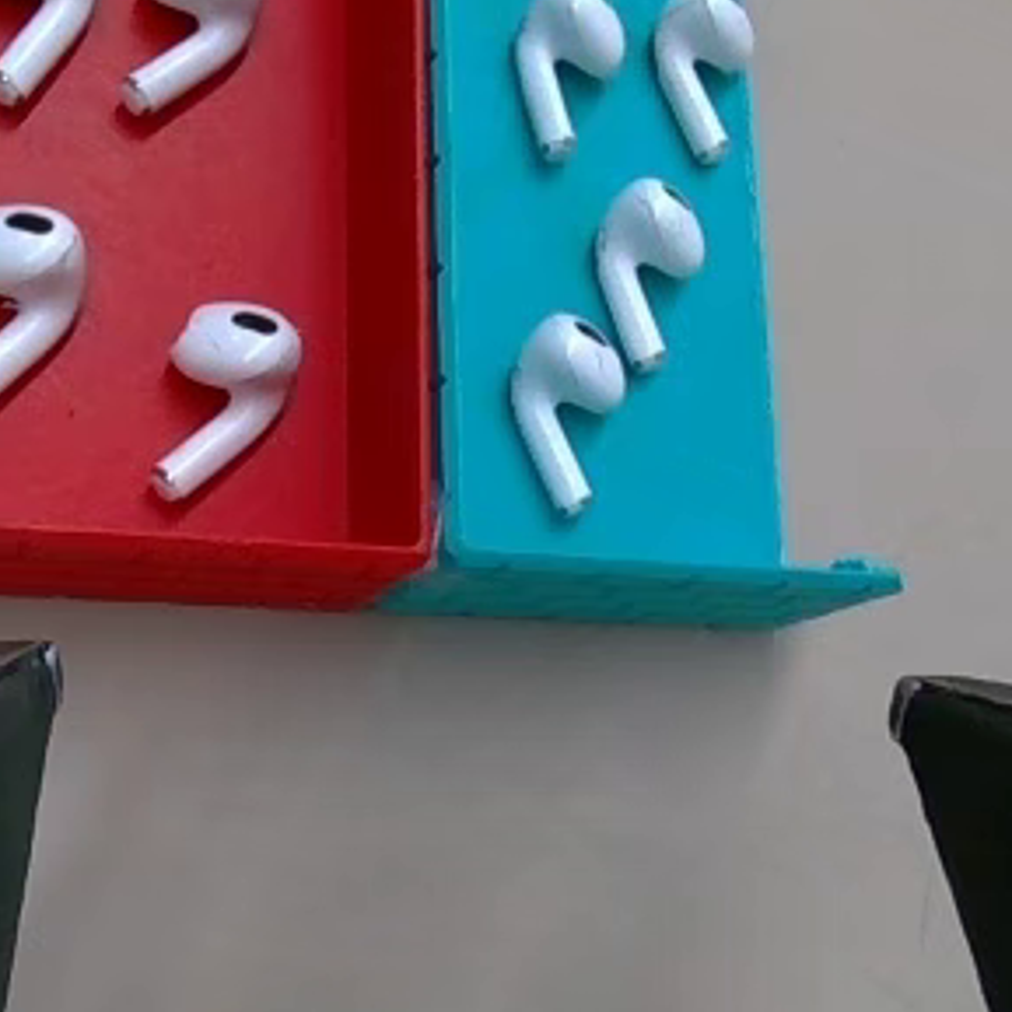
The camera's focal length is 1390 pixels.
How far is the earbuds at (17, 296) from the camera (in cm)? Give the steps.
True size ≈ 2.5 cm
Endpoints: (8, 388), (26, 206)
Size in pixels = √((26 - 8)² + (388 - 206)²) = 183 px
Distance from the camera = focal length × true size / size in pixels = 1390 × 2.5 / 183 = 19.0 cm
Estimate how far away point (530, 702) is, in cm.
20.6
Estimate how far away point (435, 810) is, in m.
0.20
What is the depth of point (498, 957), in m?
0.20
